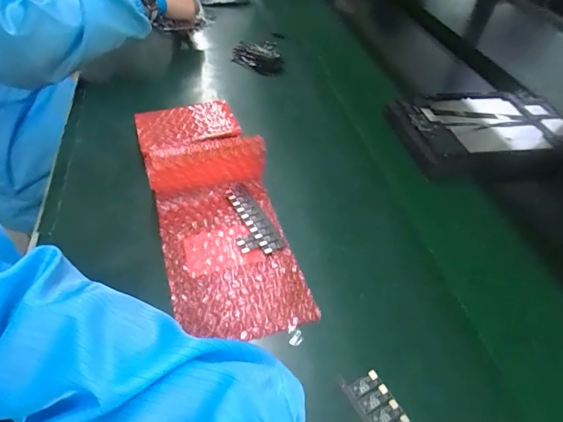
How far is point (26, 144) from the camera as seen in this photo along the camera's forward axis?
0.715 meters

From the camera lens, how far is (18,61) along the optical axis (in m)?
0.525

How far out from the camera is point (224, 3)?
0.909 meters

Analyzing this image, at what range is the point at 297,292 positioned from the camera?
0.347m

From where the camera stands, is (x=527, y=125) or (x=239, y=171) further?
(x=527, y=125)

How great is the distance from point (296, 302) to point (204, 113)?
0.917 ft

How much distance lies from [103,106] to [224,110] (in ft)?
0.728

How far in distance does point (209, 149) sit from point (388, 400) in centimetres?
27.6

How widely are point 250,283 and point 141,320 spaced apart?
0.121 m

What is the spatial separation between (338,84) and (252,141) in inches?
15.74

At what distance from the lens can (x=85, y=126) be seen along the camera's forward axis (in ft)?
1.744

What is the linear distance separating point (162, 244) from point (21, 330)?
165 millimetres

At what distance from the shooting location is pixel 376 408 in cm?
28.4

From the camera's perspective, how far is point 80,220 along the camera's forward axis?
0.401 meters

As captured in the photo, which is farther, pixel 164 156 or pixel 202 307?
pixel 164 156

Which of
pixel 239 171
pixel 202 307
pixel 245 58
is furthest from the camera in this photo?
pixel 245 58

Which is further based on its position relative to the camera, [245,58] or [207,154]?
[245,58]

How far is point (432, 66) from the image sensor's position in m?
0.959

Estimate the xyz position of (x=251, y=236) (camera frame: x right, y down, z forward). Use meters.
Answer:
(-0.030, 0.026, 0.386)

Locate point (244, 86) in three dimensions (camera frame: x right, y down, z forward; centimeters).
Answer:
(-6.8, -22.5, 69.3)

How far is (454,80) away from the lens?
3.133ft

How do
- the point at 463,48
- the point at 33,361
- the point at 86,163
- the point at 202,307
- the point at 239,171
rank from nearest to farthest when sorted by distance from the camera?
the point at 33,361 → the point at 202,307 → the point at 239,171 → the point at 86,163 → the point at 463,48

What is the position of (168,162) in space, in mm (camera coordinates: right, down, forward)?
(-111, -47, 378)
